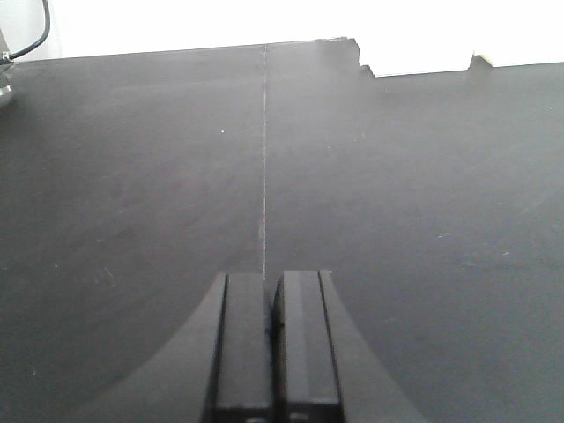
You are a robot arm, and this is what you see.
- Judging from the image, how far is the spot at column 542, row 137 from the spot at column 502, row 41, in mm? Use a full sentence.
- In the real scene, the spot at column 542, row 137 and the spot at column 502, row 41 are separated by 199 millimeters, point to point.
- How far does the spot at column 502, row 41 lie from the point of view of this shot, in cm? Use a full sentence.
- The spot at column 502, row 41 sits 57.5 centimeters from the camera.
